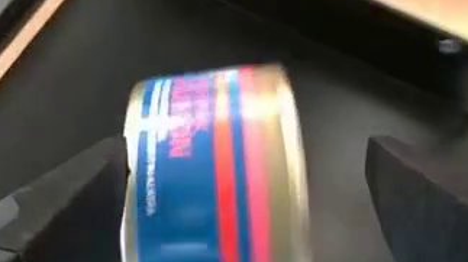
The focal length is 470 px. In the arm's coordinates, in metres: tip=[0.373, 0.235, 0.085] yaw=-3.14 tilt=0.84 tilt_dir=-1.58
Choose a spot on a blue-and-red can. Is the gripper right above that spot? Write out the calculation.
Blue-and-red can: at (210, 197)
Going straight down, the gripper lands at: (253, 160)
Gap right in the image ≈ -0.010 m
Gap up in the image ≈ -0.008 m
Image right, in the arm's axes = (cos(yaw), sin(yaw)) = (cos(-3.14), sin(-3.14)) = (-1.000, -0.002)
Image up, in the arm's axes = (-sin(yaw), cos(yaw)) = (0.002, -1.000)
Move = gap right * image right + gap up * image up = -0.010 * (-1.000, -0.002) + (-0.008) * (0.002, -1.000) = (0.010, 0.008) m
New position = tip + move = (0.373, 0.235) + (0.010, 0.008) = (0.383, 0.243) m
Distance to move = sqrt(0.010^2 + 0.008^2) = 0.013 m
Lined up (within 0.02 m)? 0.013 < 0.02, so yes
